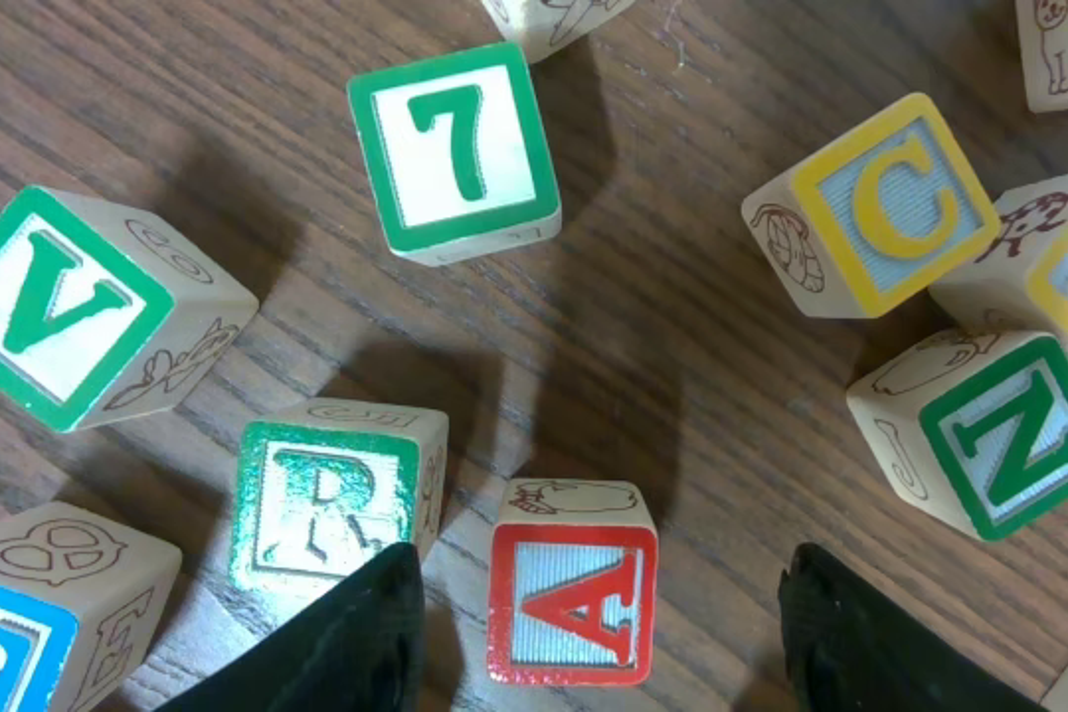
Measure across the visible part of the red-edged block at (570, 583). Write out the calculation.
Real size ≈ 2.9 cm
Edge pixels: (491, 580), (655, 587)
Size in pixels = √((655 − 491)² + (587 − 580)²) = 164 px
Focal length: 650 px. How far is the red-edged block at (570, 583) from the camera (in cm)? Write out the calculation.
Depth = focal length × real size ÷ size in pixels = 650 × 2.9 ÷ 164 = 11.5 cm
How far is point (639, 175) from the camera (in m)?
0.139
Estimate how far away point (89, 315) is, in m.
0.105
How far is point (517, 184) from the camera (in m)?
0.107
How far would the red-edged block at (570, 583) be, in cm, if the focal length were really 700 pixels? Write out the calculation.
Depth = focal length × real size ÷ size in pixels = 700 × 2.9 ÷ 164 = 12.4 cm
